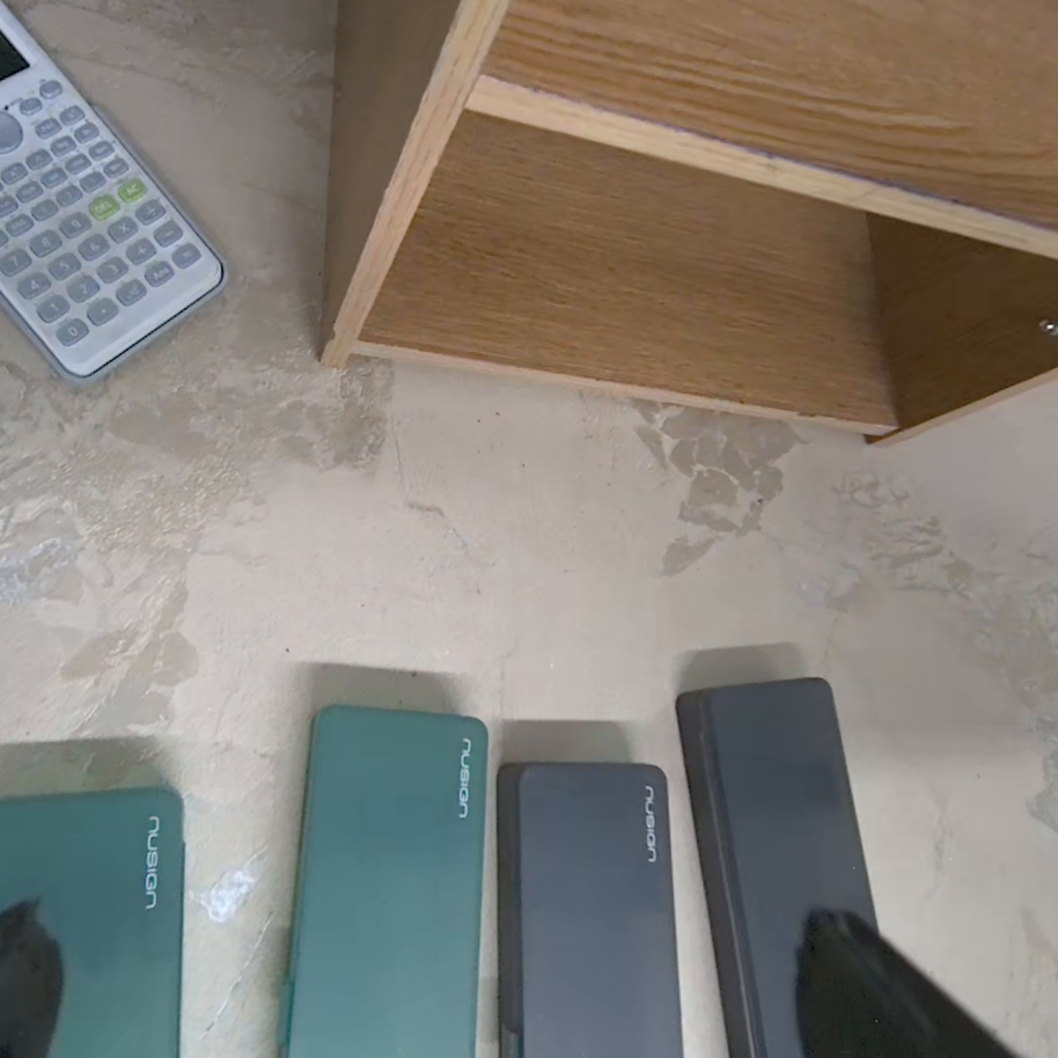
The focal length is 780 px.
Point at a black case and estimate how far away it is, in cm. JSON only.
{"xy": [589, 937], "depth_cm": 29.6}
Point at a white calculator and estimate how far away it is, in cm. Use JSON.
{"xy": [95, 261], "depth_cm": 31.2}
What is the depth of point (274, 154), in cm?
36.6
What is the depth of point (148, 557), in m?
0.306
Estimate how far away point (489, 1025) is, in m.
0.302
